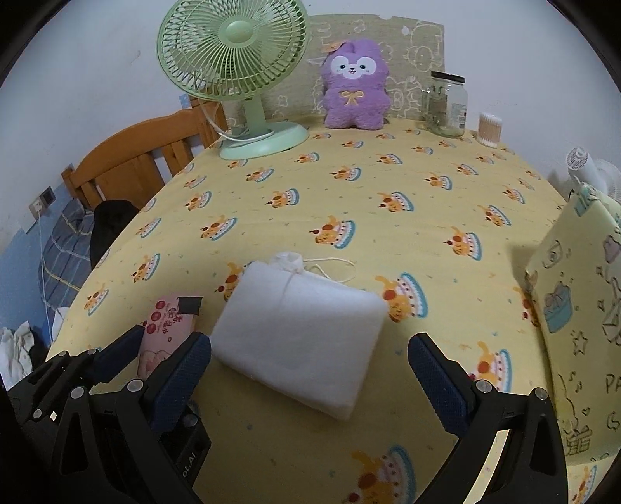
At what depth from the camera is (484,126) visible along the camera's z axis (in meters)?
0.338

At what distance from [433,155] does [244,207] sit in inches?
11.55

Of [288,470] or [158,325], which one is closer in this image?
[288,470]

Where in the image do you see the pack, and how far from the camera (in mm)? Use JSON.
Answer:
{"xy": [167, 330], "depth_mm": 140}

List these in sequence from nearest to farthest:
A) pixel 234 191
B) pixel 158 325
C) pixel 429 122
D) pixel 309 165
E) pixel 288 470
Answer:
1. pixel 288 470
2. pixel 158 325
3. pixel 234 191
4. pixel 309 165
5. pixel 429 122

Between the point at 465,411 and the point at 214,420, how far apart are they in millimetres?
125

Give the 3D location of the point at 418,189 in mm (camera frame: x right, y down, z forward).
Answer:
(124, -88, 241)

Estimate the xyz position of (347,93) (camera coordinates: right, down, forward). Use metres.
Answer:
(0.075, -0.335, 0.369)

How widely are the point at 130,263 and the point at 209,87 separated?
25.3cm

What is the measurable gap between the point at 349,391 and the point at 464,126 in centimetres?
53.4

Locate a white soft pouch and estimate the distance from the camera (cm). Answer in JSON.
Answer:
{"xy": [303, 322], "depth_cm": 12.3}

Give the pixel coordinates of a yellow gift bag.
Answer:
(575, 310)

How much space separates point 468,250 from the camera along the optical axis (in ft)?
0.563

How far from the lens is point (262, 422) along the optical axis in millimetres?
108

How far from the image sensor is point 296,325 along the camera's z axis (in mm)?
122

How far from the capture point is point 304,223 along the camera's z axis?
21.8 cm

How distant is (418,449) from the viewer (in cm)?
8.6

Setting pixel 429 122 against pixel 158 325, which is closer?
pixel 158 325

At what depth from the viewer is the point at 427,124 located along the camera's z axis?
402mm

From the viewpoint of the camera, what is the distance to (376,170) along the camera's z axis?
0.912 ft
